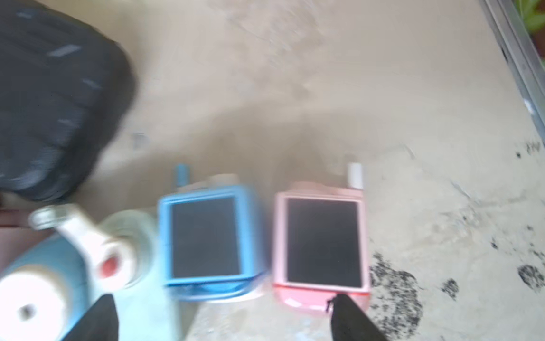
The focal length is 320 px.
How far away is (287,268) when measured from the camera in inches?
7.51

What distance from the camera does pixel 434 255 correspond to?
0.914ft

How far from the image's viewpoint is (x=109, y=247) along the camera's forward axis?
0.18 meters

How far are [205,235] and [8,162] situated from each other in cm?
15.2

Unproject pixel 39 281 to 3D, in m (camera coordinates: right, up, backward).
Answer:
(-0.137, -0.061, -0.175)

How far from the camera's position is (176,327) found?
0.20 m

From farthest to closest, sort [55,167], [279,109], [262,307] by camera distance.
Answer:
[279,109] > [262,307] > [55,167]

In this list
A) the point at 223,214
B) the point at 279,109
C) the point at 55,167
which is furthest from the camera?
the point at 279,109

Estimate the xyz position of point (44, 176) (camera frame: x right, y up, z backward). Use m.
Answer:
(-0.164, -0.005, -0.209)

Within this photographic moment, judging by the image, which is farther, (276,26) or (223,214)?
(276,26)

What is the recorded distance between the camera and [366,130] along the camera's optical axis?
0.961 ft

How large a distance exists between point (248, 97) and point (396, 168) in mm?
138

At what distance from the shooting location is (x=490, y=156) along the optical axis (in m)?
0.29

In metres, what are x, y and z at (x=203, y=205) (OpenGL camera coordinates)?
(-0.041, -0.019, -0.188)

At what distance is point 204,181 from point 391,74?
0.19 m

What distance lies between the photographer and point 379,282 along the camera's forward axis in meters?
0.27

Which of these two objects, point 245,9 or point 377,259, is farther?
point 245,9

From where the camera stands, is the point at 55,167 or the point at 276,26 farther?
the point at 276,26

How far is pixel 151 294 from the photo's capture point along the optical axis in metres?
0.20

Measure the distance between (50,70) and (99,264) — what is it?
5.64 inches

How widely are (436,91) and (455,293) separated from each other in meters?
0.15

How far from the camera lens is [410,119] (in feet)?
0.97

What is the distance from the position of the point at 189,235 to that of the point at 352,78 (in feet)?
0.67
